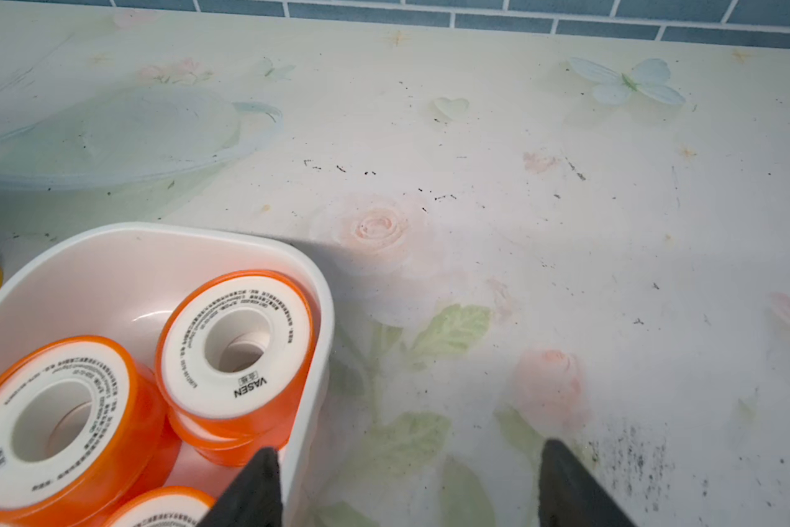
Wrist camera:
<question>Question for the scene: gripper goes 2 cm ahead in its facing direction — is the spool located at (35, 468) still beyond it?</question>
<answer>yes</answer>
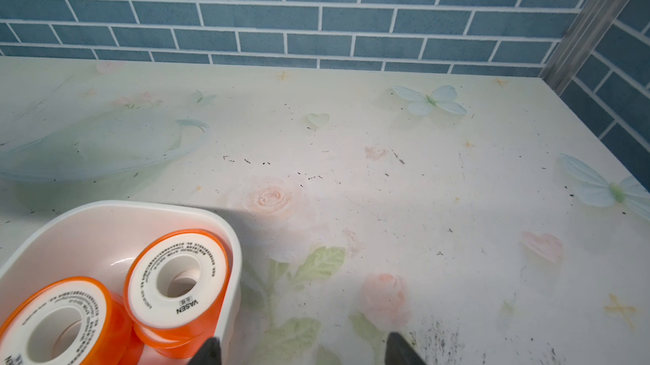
<question>Question for the scene: gripper goes 10 cm ahead in its facing direction — is the spool located at (52, 328) still beyond it?</question>
<answer>no</answer>
